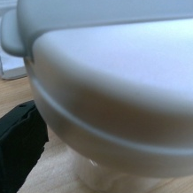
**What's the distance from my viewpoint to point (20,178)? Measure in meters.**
Its depth is about 0.072 m.

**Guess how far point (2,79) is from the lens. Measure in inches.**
About 7.3 in from the camera.

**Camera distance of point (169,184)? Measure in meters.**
Roughly 0.132 m from the viewpoint.

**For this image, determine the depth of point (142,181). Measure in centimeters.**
It's about 13.4 cm away.

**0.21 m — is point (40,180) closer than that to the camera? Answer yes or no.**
yes

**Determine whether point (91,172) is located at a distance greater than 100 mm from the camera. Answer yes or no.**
yes

